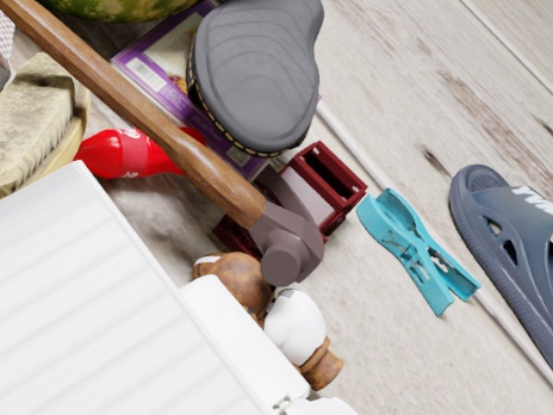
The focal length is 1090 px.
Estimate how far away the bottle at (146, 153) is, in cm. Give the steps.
Edges: (78, 147), (204, 144)
Real size ~ 9.1 cm
Size in the image = sqrt((204 - 78)**2 + (147 - 144)**2) = 126 px
Depth = focal length * real size / size in the image = 1090 * 9.1 / 126 = 78.7 cm
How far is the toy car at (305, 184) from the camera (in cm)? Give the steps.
Edges: (229, 250), (337, 156)
Real size ~ 11.3 cm
Size in the image = sqrt((337 - 229)**2 + (250 - 156)**2) = 143 px
Depth = focal length * real size / size in the image = 1090 * 11.3 / 143 = 86.1 cm
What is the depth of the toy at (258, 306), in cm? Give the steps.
Edges: (208, 254), (338, 376)
Real size ~ 11.9 cm
Size in the image = sqrt((338 - 208)**2 + (376 - 254)**2) = 178 px
Depth = focal length * real size / size in the image = 1090 * 11.9 / 178 = 72.9 cm
